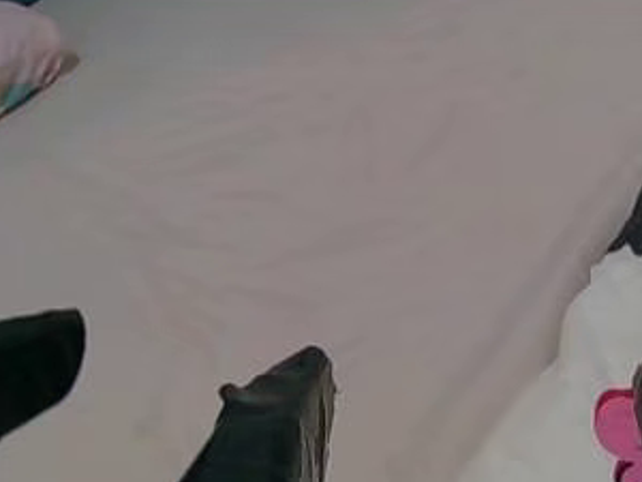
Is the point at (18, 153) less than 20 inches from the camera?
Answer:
No
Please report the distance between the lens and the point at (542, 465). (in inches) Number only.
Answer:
15.9
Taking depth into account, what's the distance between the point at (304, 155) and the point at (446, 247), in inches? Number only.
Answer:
9.1
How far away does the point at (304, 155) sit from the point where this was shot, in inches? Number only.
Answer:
33.3
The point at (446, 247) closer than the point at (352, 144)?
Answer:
Yes
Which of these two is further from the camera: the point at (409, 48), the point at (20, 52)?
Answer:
point at (20, 52)
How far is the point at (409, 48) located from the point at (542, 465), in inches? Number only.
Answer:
23.8
